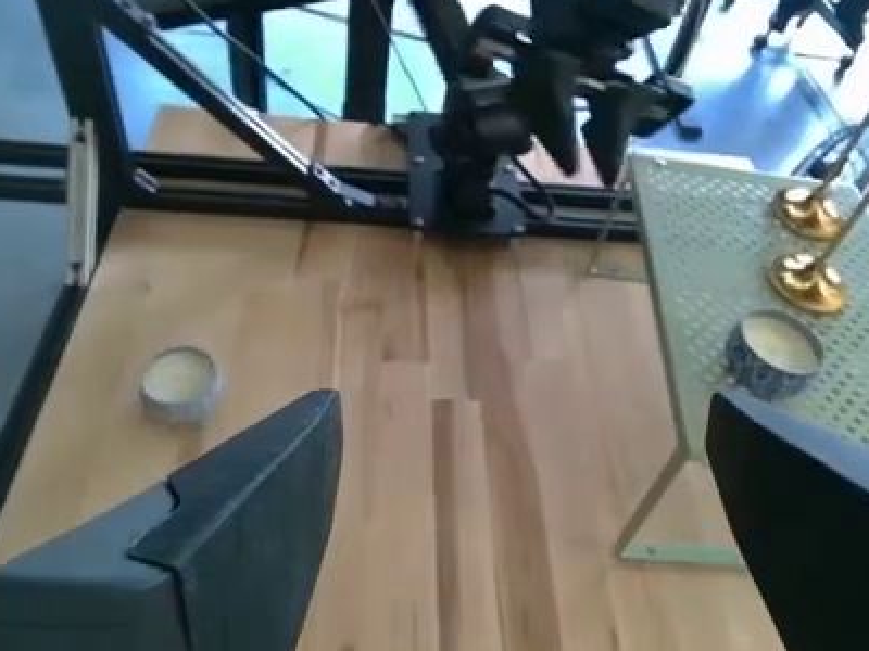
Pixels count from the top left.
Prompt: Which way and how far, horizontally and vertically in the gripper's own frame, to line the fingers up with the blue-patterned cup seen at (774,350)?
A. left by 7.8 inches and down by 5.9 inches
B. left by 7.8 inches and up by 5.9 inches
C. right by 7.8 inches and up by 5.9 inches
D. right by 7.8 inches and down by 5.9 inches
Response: D

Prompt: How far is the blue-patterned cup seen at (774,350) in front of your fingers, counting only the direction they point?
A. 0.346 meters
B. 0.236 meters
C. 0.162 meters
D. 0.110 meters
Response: A

